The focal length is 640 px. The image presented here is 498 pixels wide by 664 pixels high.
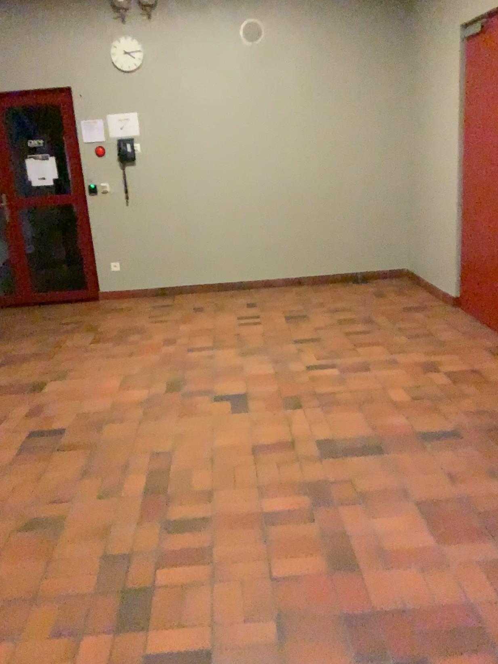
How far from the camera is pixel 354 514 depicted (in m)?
2.55

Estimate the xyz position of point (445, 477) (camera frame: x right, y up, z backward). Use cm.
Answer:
(84, -63, -278)

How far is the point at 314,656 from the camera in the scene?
1850mm

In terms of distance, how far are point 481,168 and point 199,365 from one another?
98.7 inches

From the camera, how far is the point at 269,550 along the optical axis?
7.73 feet

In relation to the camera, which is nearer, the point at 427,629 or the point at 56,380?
the point at 427,629

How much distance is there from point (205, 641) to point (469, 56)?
444cm

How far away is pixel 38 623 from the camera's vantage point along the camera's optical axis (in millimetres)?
2049

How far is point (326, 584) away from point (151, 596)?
0.59m

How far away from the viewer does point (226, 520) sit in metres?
2.57

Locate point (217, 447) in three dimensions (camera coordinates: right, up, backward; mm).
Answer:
(-157, -578, -3211)

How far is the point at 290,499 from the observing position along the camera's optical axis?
2693mm

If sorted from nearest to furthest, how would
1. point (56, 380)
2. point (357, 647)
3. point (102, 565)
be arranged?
point (357, 647) → point (102, 565) → point (56, 380)

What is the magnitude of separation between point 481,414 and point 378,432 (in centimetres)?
58

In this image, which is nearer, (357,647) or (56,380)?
(357,647)

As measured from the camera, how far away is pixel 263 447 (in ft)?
10.4

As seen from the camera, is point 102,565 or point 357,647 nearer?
point 357,647

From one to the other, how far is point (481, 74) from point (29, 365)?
386cm

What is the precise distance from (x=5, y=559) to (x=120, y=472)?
0.72 metres

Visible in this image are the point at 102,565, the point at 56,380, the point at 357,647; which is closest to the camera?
the point at 357,647

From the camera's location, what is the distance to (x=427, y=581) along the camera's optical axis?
2151 millimetres

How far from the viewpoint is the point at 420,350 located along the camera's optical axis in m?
4.41

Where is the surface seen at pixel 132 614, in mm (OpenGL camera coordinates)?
(-375, -910, -2066)
